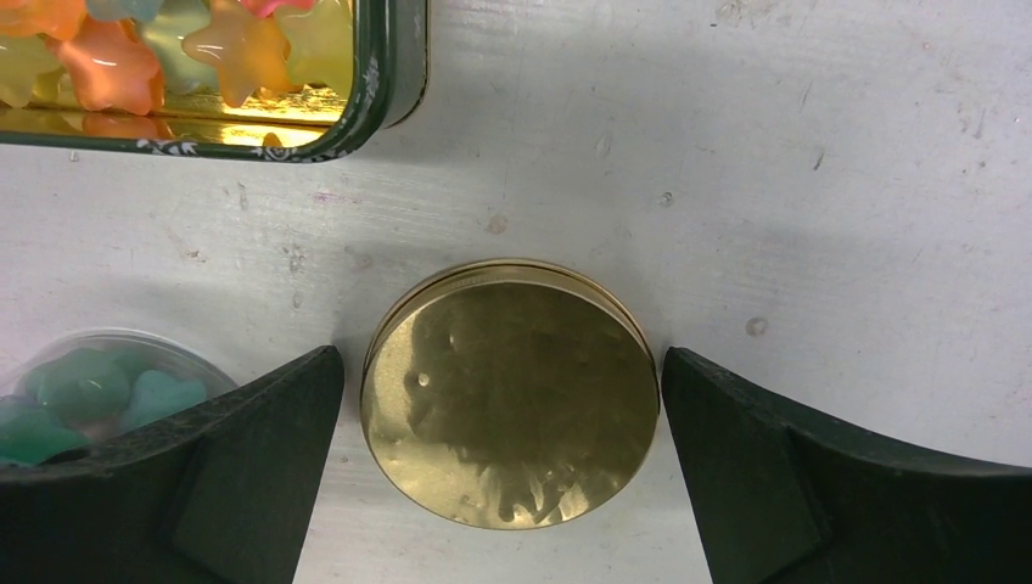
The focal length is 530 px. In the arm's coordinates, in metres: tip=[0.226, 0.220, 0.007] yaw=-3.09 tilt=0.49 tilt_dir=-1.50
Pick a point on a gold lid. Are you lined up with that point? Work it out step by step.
Gold lid: pixel (511, 414)
Where the gripper would land: (501, 356)
Offset right in the picture ≈ 0.003 m
Offset up in the picture ≈ -0.011 m
Picture right, in the arm's axes = (cos(yaw), sin(yaw)) = (cos(-3.09), sin(-3.09)) = (-0.999, -0.052)
Picture up, in the arm's axes = (-sin(yaw), cos(yaw)) = (0.052, -0.999)
Move = offset right × picture right + offset up × picture up = 0.003 × (-0.999, -0.052) + (-0.011) × (0.052, -0.999) = (-0.004, 0.011) m
Goal = tip + move = (0.226, 0.220) + (-0.004, 0.011) = (0.222, 0.231) m
Length of the move = √((-0.004)² + 0.011²) = 0.012 m
Lined up (within 0.02 m)? 0.012 < 0.02, so yes
